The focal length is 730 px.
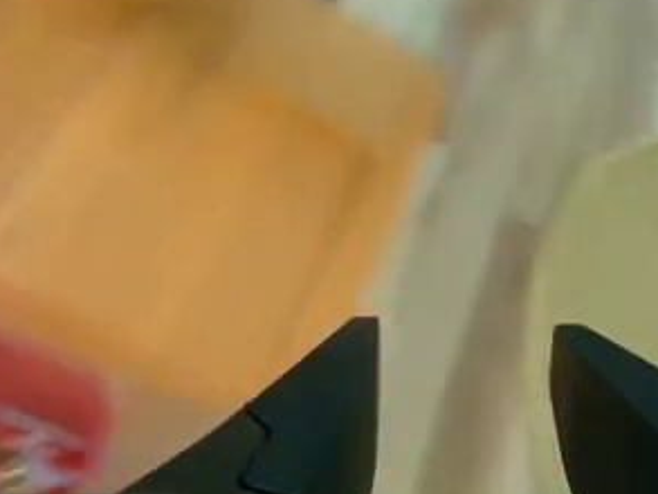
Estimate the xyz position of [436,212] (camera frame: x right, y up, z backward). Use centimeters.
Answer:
(6.2, 2.0, -40.7)

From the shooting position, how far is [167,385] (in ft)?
1.09

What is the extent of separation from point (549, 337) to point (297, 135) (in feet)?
0.59

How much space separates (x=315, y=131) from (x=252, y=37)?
0.06m

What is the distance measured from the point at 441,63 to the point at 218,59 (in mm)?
139

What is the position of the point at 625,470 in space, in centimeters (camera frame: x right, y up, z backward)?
(3.2, -2.4, -7.5)

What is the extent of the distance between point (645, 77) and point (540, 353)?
0.790 feet

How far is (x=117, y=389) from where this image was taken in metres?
0.32

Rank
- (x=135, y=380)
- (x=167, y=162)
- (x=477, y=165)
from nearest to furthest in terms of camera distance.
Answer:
(x=135, y=380), (x=167, y=162), (x=477, y=165)

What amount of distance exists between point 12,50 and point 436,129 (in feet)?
0.74

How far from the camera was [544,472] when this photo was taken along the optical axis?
0.36 meters

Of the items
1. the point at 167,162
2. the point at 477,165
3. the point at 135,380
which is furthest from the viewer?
the point at 477,165

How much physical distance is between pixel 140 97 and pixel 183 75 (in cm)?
2.7

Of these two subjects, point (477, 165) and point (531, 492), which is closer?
point (531, 492)

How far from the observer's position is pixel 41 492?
286 millimetres

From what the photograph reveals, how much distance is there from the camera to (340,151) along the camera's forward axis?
404 mm

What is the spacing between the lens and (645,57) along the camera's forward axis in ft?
1.67

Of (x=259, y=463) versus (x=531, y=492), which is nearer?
(x=259, y=463)

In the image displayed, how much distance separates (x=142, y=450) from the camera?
0.32m

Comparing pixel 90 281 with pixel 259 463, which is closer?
pixel 259 463

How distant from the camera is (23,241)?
33.7cm

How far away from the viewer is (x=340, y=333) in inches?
3.86

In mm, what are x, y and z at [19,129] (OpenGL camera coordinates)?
(-143, 55, -357)
